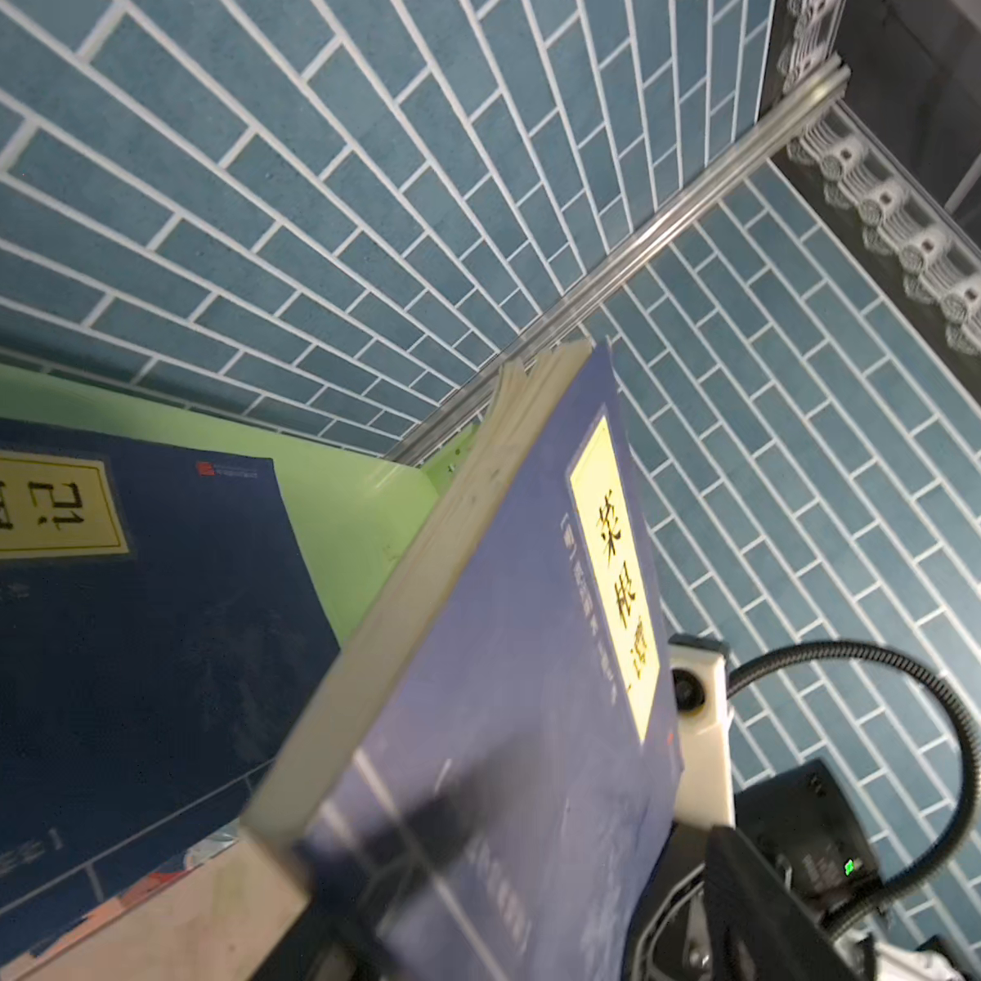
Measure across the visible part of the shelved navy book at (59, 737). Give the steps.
True size ≈ 13.1 cm
Edge pixels: (59, 428), (59, 933)
Size in pixels = 933 − 428 = 505 px
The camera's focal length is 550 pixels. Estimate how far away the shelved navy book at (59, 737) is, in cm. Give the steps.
Distance from the camera = focal length × true size / size in pixels = 550 × 13.1 / 505 = 14.3 cm
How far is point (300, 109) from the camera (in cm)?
39.0
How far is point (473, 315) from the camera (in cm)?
71.8
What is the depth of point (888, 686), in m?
0.71
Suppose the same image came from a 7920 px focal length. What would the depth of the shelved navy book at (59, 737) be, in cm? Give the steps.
Distance from the camera = focal length × true size / size in pixels = 7920 × 13.1 / 505 = 205.4 cm
